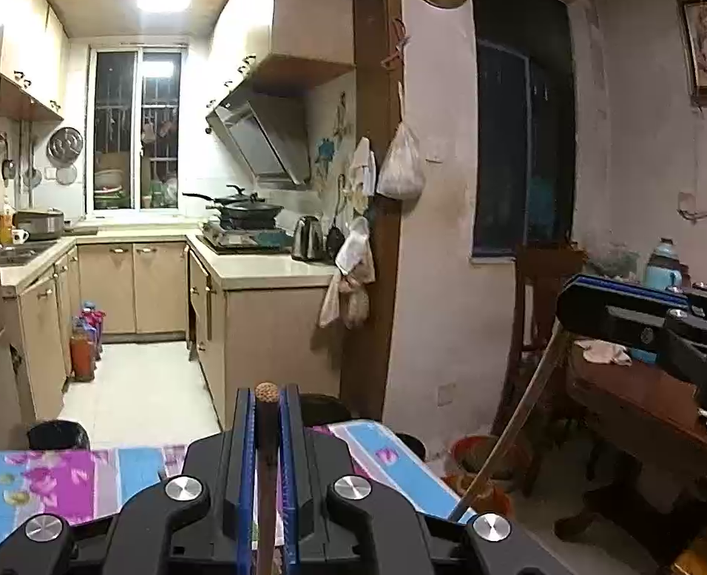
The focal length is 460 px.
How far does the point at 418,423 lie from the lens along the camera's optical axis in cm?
189.4

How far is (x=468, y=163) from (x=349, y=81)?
0.62 meters

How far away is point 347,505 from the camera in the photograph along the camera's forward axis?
78mm

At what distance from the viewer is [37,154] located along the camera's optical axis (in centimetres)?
267.9

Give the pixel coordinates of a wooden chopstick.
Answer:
(263, 523)

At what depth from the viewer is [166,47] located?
300.4 cm

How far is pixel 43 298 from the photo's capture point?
5.528 feet

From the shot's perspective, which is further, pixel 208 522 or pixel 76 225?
pixel 76 225

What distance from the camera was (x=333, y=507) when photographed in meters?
0.08

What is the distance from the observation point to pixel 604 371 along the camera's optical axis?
3.641 feet

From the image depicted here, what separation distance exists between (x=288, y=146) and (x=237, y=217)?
464 millimetres

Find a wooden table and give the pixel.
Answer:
(658, 404)

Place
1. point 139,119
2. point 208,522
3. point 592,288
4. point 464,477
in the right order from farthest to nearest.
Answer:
1. point 139,119
2. point 464,477
3. point 592,288
4. point 208,522

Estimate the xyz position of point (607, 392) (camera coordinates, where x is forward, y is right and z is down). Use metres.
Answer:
(1.020, 0.664, 0.263)

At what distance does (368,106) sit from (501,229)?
0.80m

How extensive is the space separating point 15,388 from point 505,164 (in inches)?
81.31

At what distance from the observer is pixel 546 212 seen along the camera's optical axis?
2147 millimetres

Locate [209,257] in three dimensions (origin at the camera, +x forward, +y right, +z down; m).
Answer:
(2.053, -0.668, -0.138)

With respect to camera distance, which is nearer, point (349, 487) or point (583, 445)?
point (349, 487)
